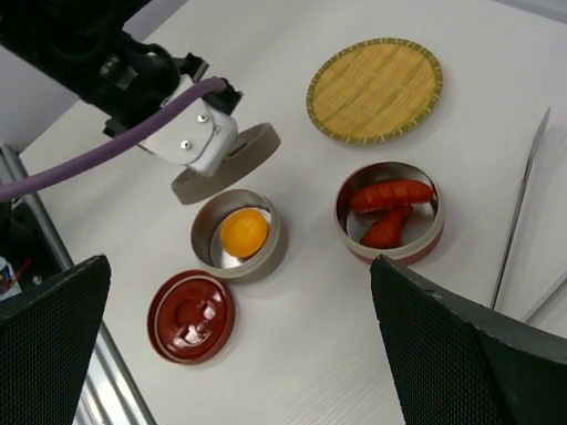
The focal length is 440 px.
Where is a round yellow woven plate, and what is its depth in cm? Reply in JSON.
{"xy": [379, 86], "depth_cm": 59.2}
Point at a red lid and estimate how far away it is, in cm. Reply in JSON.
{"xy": [193, 310], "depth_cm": 54.6}
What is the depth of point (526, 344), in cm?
7.8
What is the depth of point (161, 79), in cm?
31.8
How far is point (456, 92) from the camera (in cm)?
54.9
